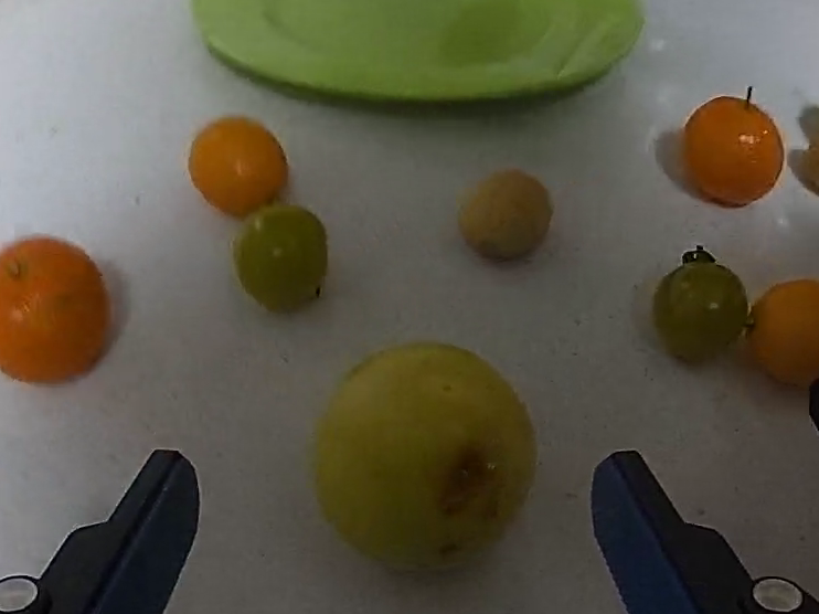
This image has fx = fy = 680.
Operator: Is the claim 'the orange fruit located at (x=38, y=298) is not on the right side of the photo' correct?
(A) no (B) yes
Robot: (B)
Operator: From the camera's view, the big yellow-green fruit located at (x=424, y=438) is on which side of the orange fruit located at (x=38, y=298): right or left?
(A) right (B) left
Robot: (A)
